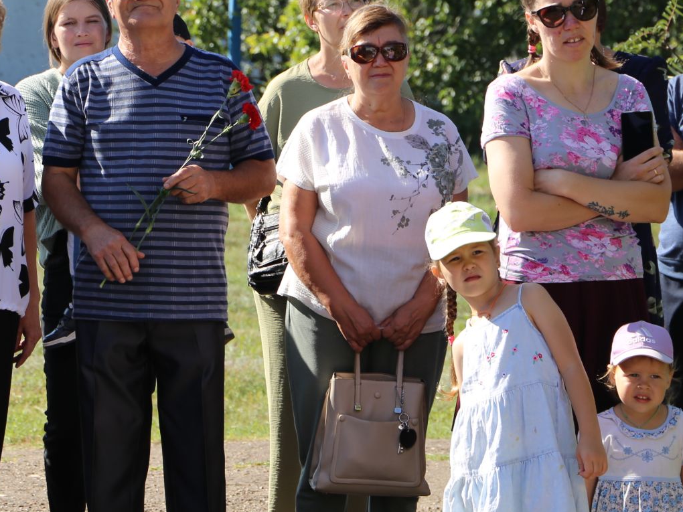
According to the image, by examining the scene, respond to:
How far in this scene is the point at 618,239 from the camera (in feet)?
14.3

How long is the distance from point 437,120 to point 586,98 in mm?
609

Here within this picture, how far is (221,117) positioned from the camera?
4.59m

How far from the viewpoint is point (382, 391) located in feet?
15.0

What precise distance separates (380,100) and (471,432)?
1.24 m

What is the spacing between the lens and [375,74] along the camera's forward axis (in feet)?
15.2

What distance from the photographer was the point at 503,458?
4008 millimetres

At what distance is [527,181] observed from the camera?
426 centimetres

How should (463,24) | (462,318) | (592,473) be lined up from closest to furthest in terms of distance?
(592,473), (462,318), (463,24)

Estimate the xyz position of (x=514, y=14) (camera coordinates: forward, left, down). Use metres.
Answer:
(15.46, -1.97, -2.76)

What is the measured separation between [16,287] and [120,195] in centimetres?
47

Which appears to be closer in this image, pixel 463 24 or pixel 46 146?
pixel 46 146

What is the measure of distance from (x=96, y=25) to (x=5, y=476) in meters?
2.72

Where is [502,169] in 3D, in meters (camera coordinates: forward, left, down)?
(4.30, -0.51, -0.27)

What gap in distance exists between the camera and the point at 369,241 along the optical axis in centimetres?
461

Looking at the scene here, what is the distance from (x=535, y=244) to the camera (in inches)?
171

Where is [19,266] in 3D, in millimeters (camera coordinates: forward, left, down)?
(4543, 1078, 34)

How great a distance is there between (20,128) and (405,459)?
5.65 feet

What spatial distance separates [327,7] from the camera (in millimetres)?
5250

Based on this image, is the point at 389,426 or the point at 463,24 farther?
the point at 463,24

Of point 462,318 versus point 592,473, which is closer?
point 592,473

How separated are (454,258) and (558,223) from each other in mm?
415

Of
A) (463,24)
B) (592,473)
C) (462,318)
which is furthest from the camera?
(463,24)
